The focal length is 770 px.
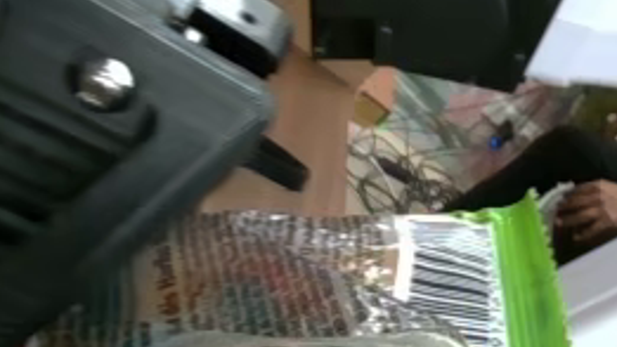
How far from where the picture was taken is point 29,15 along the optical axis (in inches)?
4.46

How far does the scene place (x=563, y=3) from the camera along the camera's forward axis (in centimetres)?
21.7

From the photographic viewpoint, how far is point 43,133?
0.369ft

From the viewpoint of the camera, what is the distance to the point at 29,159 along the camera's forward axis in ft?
0.365

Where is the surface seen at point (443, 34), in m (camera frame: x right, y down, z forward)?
(0.038, -0.039, 0.211)

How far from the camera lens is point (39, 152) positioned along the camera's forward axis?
0.112 meters

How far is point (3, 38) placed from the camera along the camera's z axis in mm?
112

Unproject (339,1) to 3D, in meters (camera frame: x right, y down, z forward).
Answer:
(0.009, -0.045, 0.205)

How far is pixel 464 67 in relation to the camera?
0.715ft

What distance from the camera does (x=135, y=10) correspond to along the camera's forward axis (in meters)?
0.120

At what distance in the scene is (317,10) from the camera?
0.207 m

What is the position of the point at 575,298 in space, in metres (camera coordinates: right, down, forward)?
(0.136, 0.064, 0.374)
